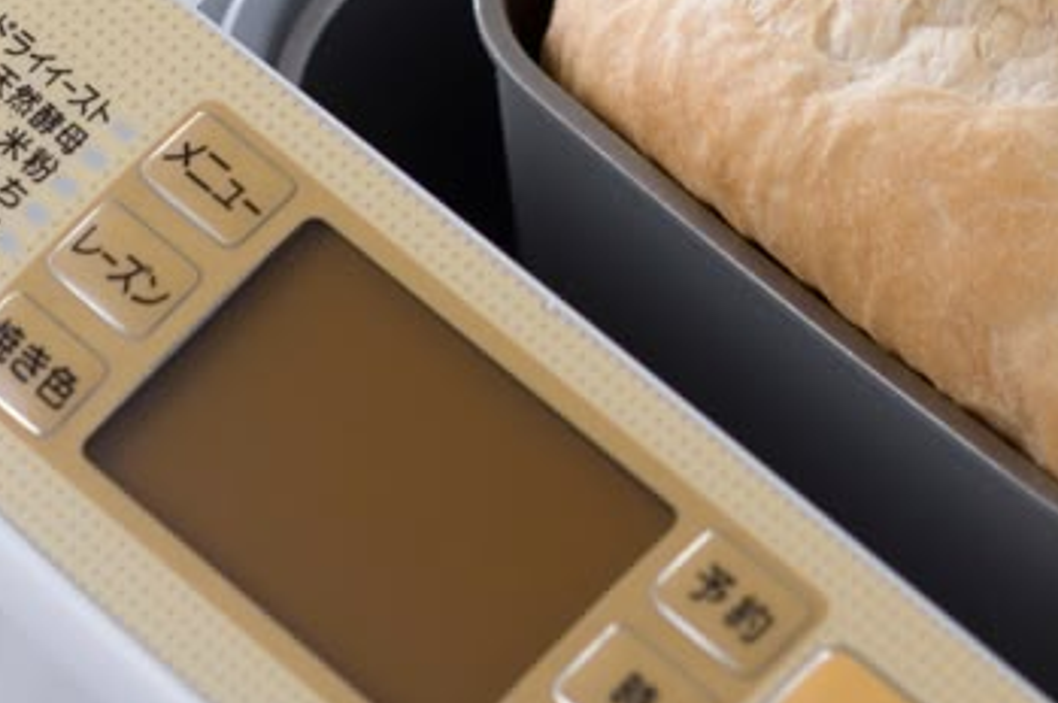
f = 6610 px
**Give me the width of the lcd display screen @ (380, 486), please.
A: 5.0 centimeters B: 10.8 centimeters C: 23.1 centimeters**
A

